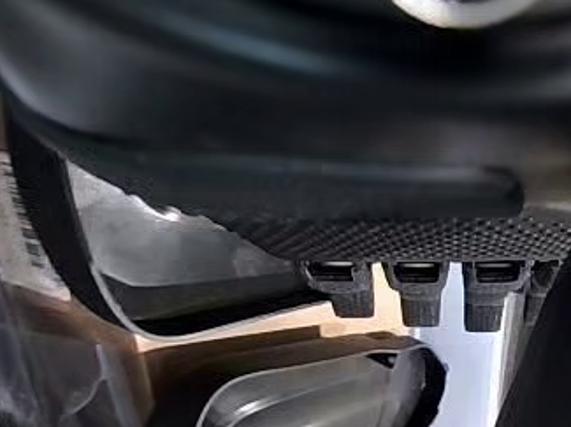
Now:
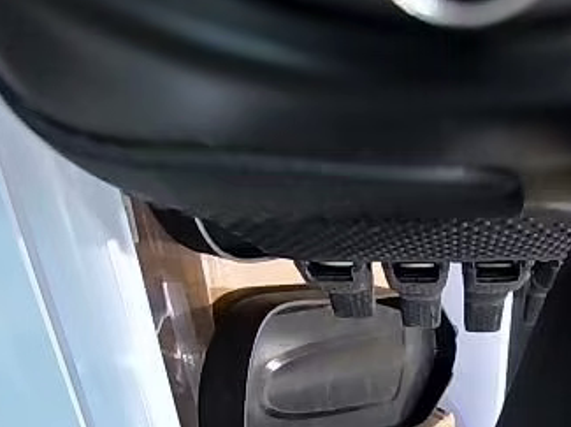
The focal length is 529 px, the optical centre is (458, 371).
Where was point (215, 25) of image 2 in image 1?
on the gripper
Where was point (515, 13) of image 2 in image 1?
on the gripper
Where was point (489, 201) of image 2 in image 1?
on the gripper
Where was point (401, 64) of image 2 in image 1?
on the gripper
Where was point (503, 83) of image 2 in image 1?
on the gripper
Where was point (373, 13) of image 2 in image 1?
on the gripper
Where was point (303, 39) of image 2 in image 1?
on the gripper
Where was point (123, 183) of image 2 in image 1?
on the gripper
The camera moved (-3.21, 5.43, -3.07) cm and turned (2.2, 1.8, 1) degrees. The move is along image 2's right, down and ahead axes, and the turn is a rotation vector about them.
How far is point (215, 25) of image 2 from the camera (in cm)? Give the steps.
Match in image 1: it moves with the camera, so can't triangulate
Depth by eye ≈ 4.7 cm
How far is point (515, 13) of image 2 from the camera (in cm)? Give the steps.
Match in image 1: it moves with the camera, so can't triangulate
Depth by eye ≈ 4.3 cm
